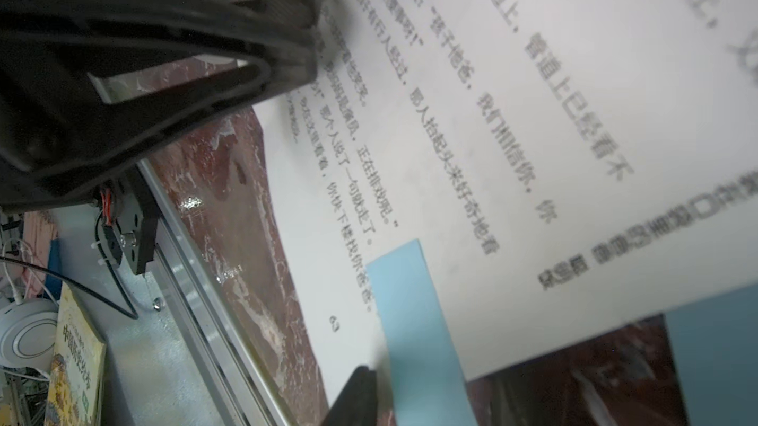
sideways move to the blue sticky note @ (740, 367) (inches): right by 2.3
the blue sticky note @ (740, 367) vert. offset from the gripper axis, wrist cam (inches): up by 1.0
